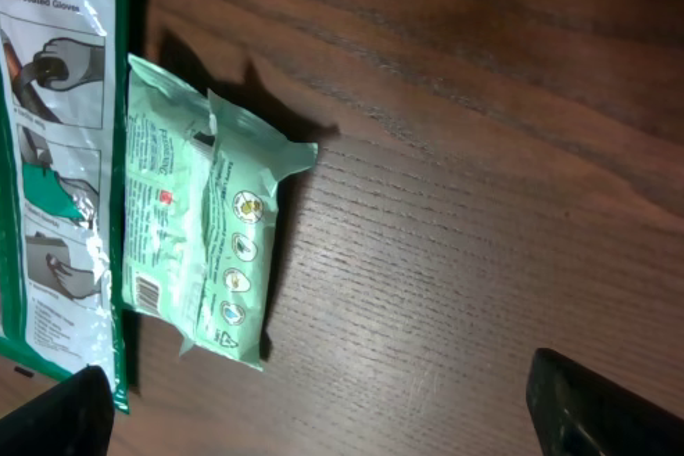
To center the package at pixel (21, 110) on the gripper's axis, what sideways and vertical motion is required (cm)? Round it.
The gripper should go 13 centimeters left and 4 centimeters up.
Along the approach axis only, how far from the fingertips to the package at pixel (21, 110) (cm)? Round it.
Close to 13 centimeters.
